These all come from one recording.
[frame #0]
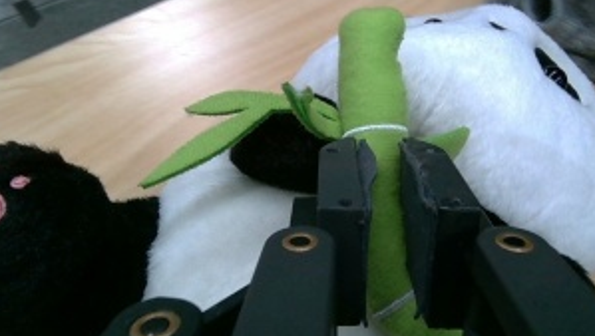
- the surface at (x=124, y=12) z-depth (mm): 1391
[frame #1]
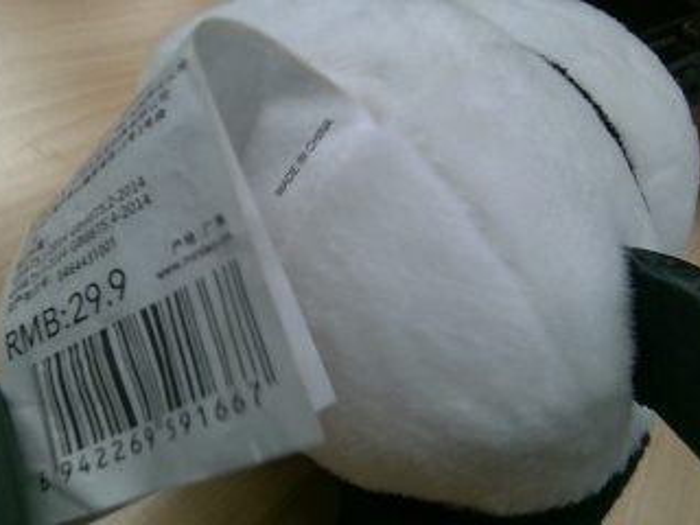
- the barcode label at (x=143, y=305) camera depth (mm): 73
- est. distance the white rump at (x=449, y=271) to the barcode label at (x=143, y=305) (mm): 48
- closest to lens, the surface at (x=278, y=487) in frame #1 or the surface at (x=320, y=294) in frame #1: surface at (x=320, y=294) in frame #1
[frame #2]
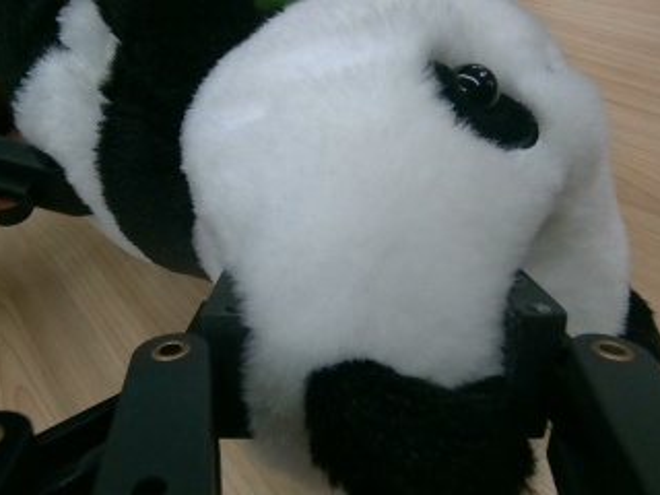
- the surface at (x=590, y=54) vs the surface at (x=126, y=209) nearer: surface at (x=126, y=209)
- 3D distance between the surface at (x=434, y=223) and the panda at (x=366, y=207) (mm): 13
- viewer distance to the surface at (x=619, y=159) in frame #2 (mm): 222
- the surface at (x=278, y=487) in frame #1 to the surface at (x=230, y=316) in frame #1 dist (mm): 107
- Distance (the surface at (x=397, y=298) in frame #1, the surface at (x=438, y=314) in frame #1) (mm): 7
